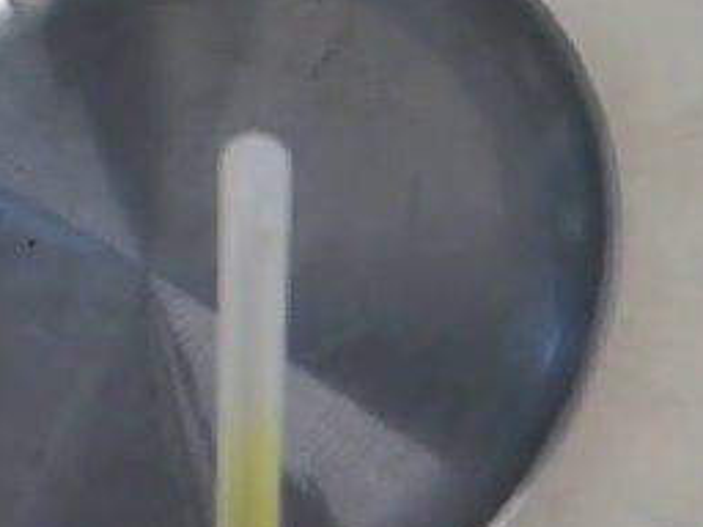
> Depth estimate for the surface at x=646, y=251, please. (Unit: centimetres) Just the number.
34.7
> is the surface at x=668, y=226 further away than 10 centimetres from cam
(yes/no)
yes
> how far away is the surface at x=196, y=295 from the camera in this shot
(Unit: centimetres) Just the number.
37.1
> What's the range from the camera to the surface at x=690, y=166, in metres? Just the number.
0.356
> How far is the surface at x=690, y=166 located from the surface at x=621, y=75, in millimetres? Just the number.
34
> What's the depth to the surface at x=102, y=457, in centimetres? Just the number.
35.3
